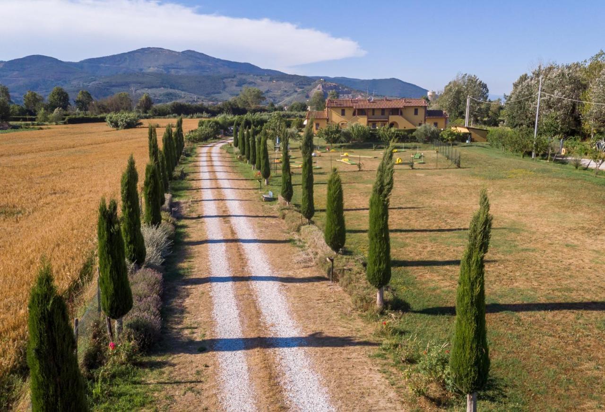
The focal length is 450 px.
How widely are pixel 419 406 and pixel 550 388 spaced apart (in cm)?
252

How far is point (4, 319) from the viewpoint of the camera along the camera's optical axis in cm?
973

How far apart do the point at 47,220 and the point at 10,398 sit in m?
14.1

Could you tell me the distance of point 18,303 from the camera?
1062cm

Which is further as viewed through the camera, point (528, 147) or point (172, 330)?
point (528, 147)

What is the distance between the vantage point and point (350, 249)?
16406 millimetres

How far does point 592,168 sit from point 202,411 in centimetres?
4028

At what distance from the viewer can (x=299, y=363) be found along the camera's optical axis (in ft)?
29.6

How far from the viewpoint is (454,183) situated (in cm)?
3184

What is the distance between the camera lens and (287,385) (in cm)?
825

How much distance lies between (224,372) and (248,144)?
3599cm

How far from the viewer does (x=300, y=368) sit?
8812mm

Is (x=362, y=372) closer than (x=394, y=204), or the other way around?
(x=362, y=372)

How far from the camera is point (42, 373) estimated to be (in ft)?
18.9

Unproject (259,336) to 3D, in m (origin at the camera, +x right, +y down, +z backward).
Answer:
(-0.98, 2.95, -10.09)

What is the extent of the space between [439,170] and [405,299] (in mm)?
28944

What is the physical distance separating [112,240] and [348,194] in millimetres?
20014

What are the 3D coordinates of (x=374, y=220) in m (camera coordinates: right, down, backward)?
(1.86, 0.37, -11.51)

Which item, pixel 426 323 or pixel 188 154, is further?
pixel 188 154

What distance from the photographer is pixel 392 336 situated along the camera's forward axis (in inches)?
396

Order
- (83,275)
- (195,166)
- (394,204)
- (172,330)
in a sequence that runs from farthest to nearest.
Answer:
(195,166)
(394,204)
(83,275)
(172,330)

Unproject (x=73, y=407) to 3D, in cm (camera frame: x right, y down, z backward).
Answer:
(-305, 268, -596)

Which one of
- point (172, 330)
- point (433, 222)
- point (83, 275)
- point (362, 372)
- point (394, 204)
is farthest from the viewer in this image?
point (394, 204)
